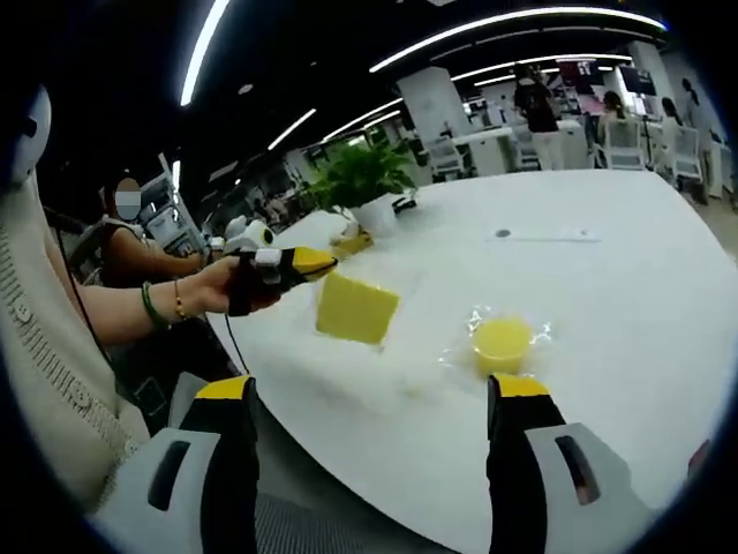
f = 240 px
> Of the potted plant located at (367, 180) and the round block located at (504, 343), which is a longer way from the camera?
potted plant
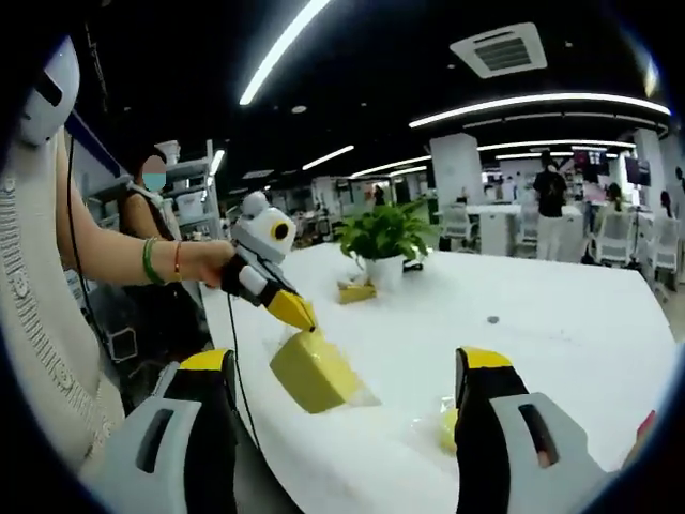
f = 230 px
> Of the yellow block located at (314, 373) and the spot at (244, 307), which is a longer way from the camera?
spot at (244, 307)
